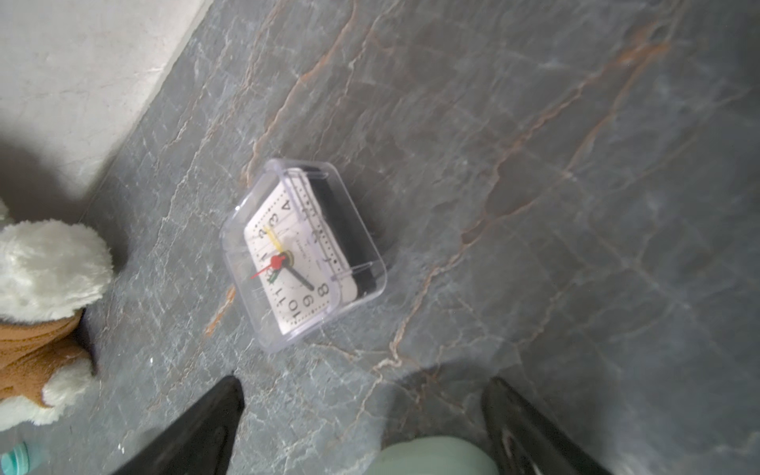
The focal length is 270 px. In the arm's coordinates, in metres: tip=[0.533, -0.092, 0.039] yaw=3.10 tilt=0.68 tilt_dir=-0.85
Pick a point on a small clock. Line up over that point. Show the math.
Small clock: at (304, 251)
Spot straight below the gripper: (387, 362)
Offset right in the picture ~ -0.025 m
Offset up in the picture ~ 0.046 m
Picture right, in the arm's axes = (cos(yaw), sin(yaw)) = (cos(3.10), sin(3.10)) = (-0.999, 0.042)
Picture up, in the arm's axes = (-sin(yaw), cos(yaw)) = (-0.042, -0.999)
Move = offset right * picture right + offset up * picture up = -0.025 * (-0.999, 0.042) + 0.046 * (-0.042, -0.999) = (0.023, -0.047) m
New position = tip + move = (0.533, -0.092) + (0.023, -0.047) = (0.556, -0.139) m
Length of the move = sqrt(0.023**2 + (-0.047)**2) = 0.052 m
Already lined up (within 0.02 m)? 0.052 >= 0.02, so no
